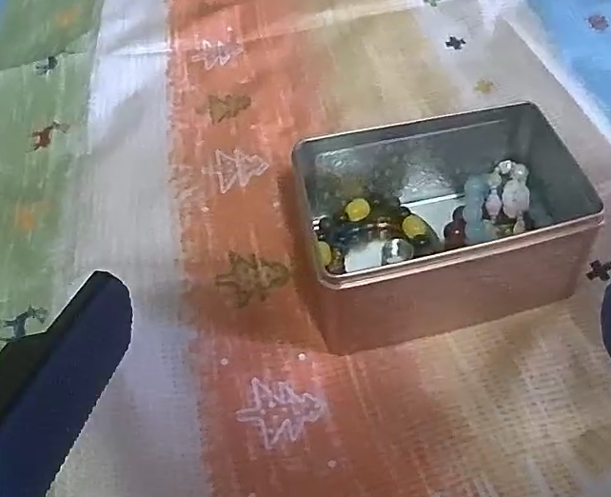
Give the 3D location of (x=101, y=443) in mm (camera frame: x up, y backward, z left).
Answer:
(-100, -268, 101)

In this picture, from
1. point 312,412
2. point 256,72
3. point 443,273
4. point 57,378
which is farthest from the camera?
point 256,72

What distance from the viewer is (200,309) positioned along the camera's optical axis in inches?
12.35

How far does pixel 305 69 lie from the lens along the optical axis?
43.2 centimetres

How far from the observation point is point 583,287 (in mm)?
305

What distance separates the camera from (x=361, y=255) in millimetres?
335

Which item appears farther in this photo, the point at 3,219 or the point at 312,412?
the point at 3,219

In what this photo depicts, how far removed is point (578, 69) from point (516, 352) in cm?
25.8

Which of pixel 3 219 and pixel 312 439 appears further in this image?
pixel 3 219

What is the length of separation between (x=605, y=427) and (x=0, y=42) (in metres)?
0.564

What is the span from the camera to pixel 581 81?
0.404 metres

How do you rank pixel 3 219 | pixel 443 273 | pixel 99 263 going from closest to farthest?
pixel 443 273
pixel 99 263
pixel 3 219

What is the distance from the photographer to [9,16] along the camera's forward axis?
0.505 metres

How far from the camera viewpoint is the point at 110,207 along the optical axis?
359 millimetres

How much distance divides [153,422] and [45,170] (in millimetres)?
205

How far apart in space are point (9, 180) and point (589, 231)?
1.219 feet

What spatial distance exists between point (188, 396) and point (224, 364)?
2.5cm

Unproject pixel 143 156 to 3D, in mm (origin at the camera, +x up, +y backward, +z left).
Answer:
(59, -385, 111)

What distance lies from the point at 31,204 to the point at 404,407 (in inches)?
10.52

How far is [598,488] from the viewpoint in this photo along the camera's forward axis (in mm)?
223

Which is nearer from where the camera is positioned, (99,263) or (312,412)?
(312,412)

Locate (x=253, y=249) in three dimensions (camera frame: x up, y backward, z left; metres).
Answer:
(-0.001, -0.338, 0.030)

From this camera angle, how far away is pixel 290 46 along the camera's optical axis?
44.9 centimetres
